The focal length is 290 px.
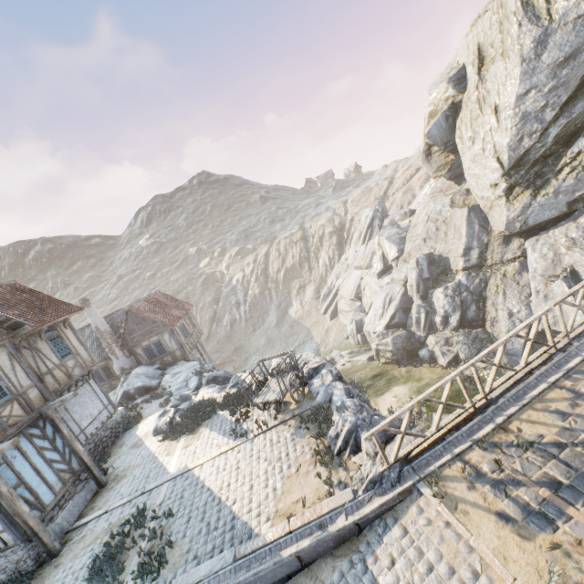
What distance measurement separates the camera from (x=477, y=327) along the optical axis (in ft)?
73.1

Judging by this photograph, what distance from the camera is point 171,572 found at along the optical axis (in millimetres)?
7102

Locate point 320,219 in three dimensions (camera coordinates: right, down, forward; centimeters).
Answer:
(642, -1620, 6519)

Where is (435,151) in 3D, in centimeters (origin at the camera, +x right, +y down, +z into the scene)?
(1392, -1365, 2828)

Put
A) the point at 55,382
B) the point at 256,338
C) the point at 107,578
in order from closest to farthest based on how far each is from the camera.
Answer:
the point at 107,578
the point at 55,382
the point at 256,338

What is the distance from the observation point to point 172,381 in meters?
19.9

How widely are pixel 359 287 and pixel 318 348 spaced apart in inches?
363

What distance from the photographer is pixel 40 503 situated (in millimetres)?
10062

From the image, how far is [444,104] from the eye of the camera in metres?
24.2

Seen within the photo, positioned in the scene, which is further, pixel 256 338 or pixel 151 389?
pixel 256 338

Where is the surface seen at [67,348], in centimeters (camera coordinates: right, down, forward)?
(-1154, 288, 1498)

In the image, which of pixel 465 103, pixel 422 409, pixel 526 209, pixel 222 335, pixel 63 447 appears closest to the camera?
pixel 63 447

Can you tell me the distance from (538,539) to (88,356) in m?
18.9

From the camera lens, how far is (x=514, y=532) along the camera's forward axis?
15.9ft

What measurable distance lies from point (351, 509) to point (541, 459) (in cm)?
393

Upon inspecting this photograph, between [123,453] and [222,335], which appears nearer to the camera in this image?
[123,453]

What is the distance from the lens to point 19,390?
10836 mm

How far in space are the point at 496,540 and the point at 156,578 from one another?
7.63 meters

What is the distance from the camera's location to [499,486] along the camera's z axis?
5.54 m

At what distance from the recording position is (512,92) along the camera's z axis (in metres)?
16.7

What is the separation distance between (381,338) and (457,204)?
13704 millimetres

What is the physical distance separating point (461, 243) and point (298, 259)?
113 feet

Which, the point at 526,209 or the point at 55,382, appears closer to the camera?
the point at 55,382
